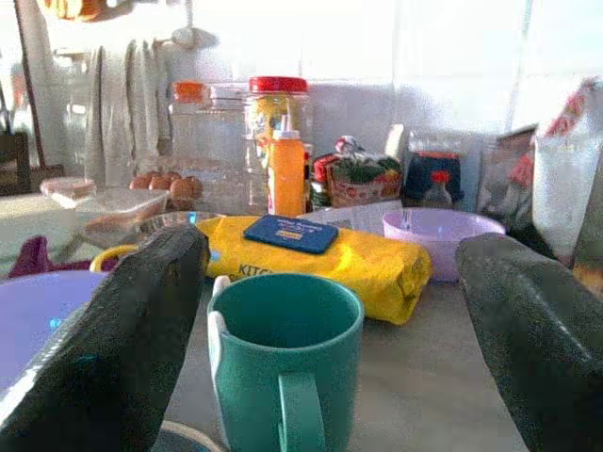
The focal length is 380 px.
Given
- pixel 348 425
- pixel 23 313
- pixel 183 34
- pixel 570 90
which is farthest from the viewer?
pixel 183 34

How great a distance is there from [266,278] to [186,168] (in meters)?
0.654

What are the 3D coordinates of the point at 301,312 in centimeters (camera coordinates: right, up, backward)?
(0.0, -5.8, -24.8)

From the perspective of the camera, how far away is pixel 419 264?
0.367 m

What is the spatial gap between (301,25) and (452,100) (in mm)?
314

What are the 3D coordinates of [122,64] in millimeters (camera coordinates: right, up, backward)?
(-433, 378, -926)

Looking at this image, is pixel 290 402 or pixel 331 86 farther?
pixel 331 86

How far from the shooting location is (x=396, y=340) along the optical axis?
0.319 meters

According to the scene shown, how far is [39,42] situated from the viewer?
3.837ft

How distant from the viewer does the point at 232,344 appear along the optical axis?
175 millimetres

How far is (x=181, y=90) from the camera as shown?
82.8 centimetres

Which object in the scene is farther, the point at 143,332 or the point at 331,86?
the point at 331,86

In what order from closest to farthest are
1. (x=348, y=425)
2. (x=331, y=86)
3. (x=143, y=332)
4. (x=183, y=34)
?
(x=143, y=332)
(x=348, y=425)
(x=331, y=86)
(x=183, y=34)

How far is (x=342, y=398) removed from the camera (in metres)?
0.191

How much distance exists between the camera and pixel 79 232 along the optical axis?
0.486 m

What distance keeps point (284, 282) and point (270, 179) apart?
32.0 centimetres

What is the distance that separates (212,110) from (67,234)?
422 millimetres

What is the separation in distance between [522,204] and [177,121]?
27.76 inches

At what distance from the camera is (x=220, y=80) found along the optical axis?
2.696 ft

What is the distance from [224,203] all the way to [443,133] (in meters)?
0.410

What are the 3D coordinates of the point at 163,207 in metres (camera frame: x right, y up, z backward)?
(-0.236, 0.023, -0.652)

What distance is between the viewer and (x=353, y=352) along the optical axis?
0.633 feet

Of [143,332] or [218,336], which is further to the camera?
[218,336]
